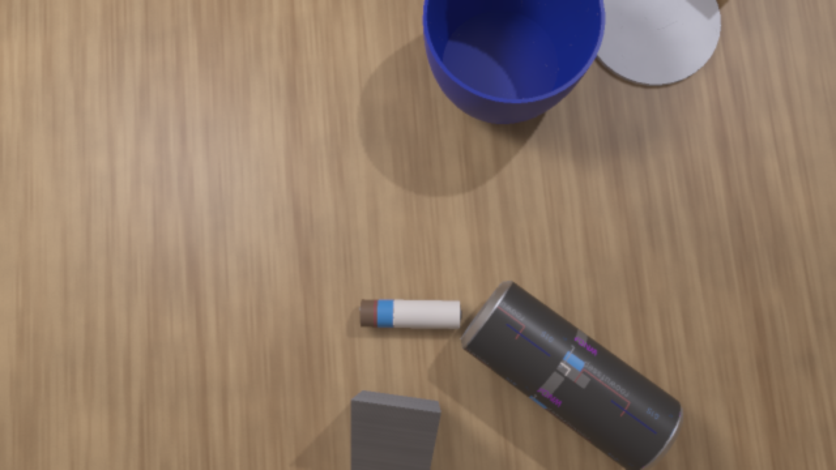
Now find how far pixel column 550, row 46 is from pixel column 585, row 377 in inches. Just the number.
9.2

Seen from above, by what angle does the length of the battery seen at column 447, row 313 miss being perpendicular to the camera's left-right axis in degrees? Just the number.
86

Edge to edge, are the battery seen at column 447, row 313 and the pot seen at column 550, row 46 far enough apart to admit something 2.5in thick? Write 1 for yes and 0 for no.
1

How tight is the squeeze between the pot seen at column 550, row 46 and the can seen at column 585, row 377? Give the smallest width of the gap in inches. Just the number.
4.0

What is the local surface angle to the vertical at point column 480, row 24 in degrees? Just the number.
90

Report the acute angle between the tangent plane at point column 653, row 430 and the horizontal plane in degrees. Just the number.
1

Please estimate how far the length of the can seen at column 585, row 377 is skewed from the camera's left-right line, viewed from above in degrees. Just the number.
36

